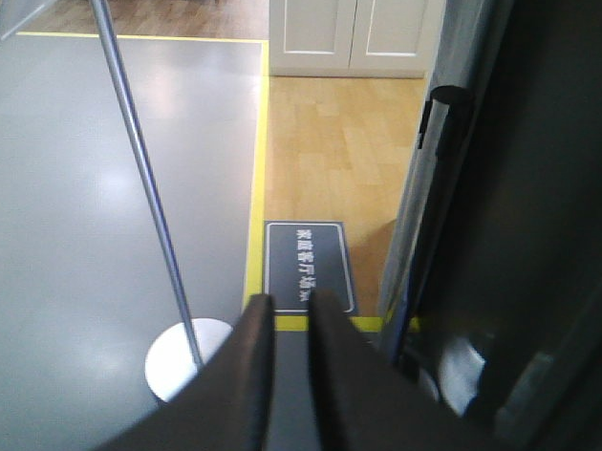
- the dark sign at x=310, y=267 range from camera: 1.60 meters.
- the thin metal pole at x=139, y=159 depth: 0.82 meters.
- estimated 3D distance, the dark sign at x=310, y=267 to the spot at pixel x=365, y=227: 0.30 meters.
- the wood flooring at x=339, y=139 z-depth: 2.25 meters.
- the spot at pixel x=35, y=398 depth: 1.21 meters.
